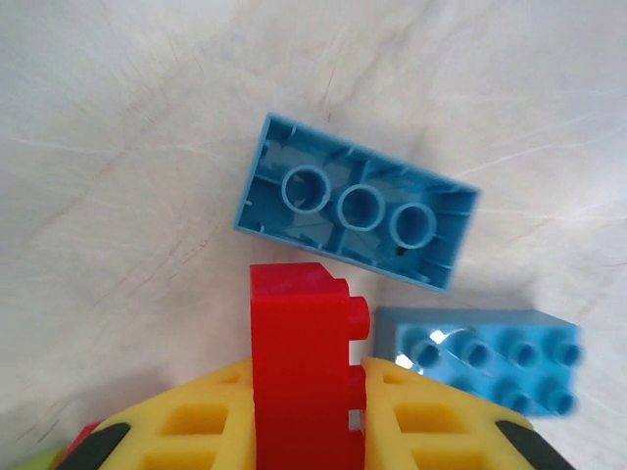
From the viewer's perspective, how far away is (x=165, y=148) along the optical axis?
4.60 inches

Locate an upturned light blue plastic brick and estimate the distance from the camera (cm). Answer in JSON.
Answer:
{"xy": [355, 213], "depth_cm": 11.4}

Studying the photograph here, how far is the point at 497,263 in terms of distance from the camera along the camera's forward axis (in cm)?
13.8

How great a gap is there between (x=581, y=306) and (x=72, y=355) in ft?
0.591

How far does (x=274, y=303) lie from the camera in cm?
7.3

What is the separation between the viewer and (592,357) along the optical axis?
14.8 centimetres

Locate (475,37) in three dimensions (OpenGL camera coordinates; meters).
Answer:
(0.057, 0.068, -0.129)

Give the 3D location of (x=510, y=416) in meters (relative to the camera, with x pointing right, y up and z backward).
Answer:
(0.034, -0.030, -0.063)

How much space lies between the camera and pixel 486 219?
0.136m

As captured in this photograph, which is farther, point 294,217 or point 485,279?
point 485,279

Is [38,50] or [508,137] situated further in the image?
[508,137]

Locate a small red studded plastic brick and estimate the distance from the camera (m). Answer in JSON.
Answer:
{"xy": [299, 362], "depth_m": 0.074}

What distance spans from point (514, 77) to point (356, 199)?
0.076 m

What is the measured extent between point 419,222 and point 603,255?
3.49 inches

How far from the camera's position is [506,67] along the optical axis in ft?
0.433

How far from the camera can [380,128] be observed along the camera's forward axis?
127 millimetres

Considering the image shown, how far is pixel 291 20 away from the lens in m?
0.119

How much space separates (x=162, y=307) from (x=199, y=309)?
1.1cm

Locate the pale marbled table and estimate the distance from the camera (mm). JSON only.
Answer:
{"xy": [118, 147], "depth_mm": 115}

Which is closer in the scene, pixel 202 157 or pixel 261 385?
pixel 261 385
